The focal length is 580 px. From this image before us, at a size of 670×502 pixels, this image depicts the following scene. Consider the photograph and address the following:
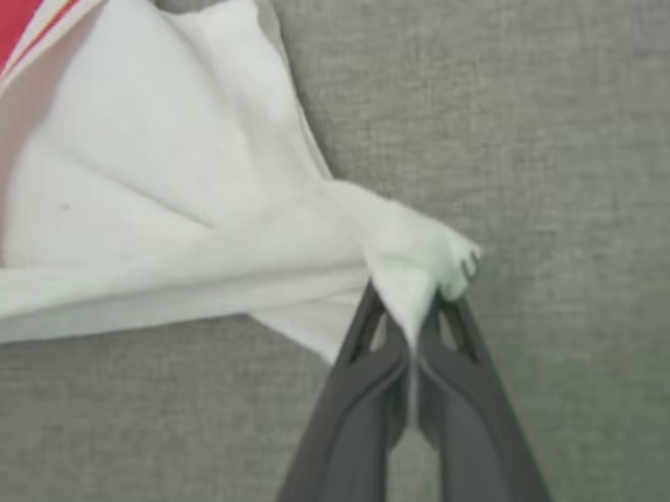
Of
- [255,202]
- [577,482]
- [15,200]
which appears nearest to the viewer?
[577,482]

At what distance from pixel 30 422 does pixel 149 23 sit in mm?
104

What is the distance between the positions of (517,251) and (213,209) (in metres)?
0.068

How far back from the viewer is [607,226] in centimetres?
11.1

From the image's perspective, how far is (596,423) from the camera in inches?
4.15

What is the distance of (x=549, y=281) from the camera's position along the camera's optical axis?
11.3 cm

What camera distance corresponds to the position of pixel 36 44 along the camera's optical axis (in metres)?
0.151

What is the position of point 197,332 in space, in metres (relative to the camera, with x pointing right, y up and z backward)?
(-0.032, -0.019, -0.138)

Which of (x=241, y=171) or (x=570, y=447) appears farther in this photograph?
(x=241, y=171)

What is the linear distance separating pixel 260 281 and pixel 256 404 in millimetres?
29

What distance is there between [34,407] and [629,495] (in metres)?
0.139

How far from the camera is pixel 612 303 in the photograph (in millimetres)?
108

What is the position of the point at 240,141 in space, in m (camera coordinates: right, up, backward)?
(-0.021, 0.025, -0.133)

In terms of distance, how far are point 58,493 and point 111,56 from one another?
10.8 centimetres

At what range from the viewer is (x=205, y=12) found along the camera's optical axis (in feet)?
0.484

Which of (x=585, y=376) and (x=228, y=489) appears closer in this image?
(x=585, y=376)

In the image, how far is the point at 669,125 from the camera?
0.364 feet

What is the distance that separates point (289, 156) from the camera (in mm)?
132

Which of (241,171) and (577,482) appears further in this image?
(241,171)

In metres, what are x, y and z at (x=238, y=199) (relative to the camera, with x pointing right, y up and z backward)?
(-0.021, 0.012, -0.130)

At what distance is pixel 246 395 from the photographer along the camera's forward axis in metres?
0.131

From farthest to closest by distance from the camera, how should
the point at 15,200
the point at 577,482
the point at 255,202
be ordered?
the point at 15,200, the point at 255,202, the point at 577,482
